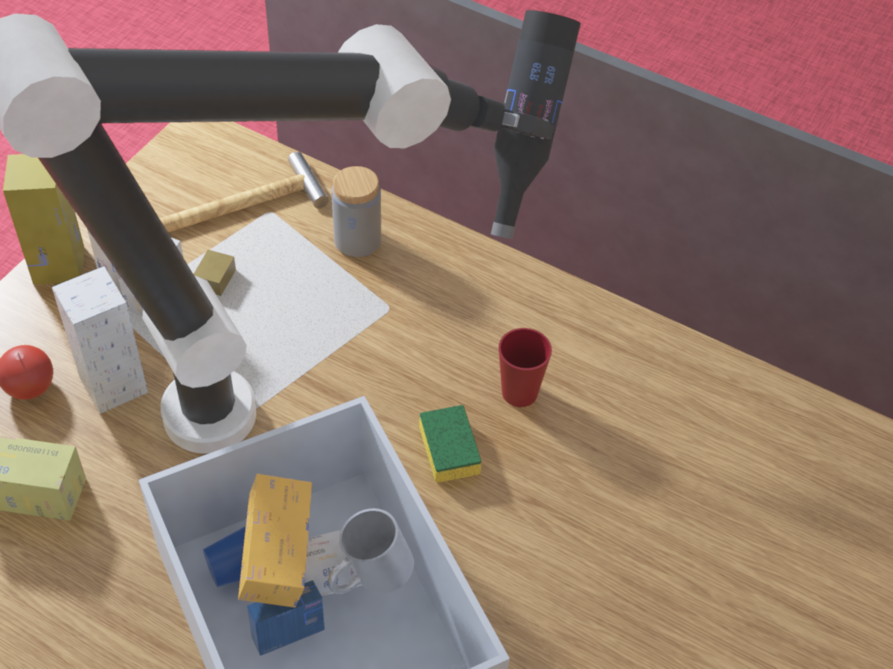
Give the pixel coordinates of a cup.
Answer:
(523, 355)

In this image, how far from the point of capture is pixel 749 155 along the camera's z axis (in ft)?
6.795

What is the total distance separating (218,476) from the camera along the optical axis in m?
1.705

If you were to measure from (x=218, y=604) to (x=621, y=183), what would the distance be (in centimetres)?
98.6

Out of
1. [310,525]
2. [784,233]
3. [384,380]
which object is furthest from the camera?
[784,233]

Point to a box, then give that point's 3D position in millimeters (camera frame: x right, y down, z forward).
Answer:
(101, 339), at (-459, 6, 1803)

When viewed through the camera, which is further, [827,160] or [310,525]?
[827,160]

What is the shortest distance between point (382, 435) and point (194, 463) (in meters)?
0.233

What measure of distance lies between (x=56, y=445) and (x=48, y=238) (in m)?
0.354

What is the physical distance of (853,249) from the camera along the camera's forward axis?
2.091m

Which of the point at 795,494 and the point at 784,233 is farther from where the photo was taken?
the point at 784,233

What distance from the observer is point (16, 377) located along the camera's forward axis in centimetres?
187.2

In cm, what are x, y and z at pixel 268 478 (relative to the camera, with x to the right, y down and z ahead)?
(-21.6, 17.4, 164.1)

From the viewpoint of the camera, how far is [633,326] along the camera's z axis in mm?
2040

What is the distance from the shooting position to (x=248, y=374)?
1963 millimetres

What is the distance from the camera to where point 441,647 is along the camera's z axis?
1704 millimetres

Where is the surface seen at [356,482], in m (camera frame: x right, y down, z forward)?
(-0.124, 0.203, 1.851)

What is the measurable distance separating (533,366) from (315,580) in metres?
0.481

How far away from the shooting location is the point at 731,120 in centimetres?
204.3
